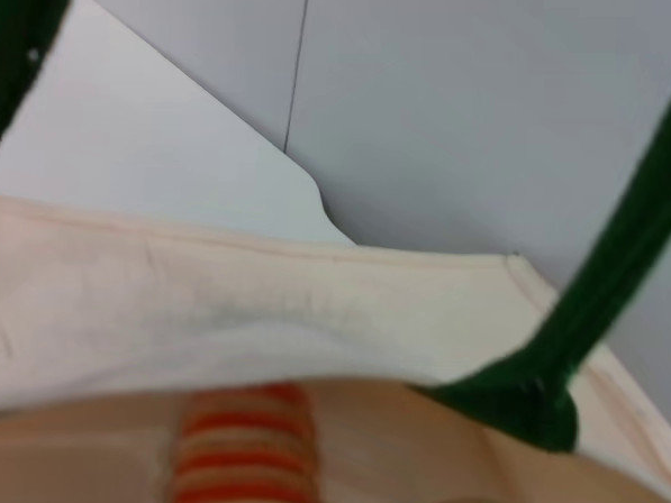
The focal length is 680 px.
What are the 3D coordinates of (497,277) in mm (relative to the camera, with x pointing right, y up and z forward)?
(94, -15, 395)

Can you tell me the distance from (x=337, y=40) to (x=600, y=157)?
0.641 feet

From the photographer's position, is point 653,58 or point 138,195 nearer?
point 653,58

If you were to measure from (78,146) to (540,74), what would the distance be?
0.991ft

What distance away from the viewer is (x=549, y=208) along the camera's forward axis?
1.238 ft

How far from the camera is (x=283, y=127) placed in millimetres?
526

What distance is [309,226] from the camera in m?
0.453

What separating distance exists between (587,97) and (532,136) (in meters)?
0.038

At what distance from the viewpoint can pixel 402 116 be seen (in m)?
0.436

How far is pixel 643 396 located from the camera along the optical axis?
359 millimetres

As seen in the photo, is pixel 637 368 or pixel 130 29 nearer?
pixel 637 368

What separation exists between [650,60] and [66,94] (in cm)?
40.0

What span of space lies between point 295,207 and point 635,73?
0.750 ft

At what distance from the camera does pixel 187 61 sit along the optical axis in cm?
58.9

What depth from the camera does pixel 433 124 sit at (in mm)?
420

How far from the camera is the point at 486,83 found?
15.04 inches

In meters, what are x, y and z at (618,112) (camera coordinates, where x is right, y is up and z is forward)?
(0.137, 0.067, 0.331)

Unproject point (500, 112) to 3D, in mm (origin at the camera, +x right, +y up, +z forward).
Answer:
(92, 77, 381)

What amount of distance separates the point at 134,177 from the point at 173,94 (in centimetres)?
12.7

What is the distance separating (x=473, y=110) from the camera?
0.395 meters

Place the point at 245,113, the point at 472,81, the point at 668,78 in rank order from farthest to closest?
the point at 245,113 → the point at 472,81 → the point at 668,78

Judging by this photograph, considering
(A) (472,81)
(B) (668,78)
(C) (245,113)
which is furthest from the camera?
(C) (245,113)

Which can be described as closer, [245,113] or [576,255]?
[576,255]
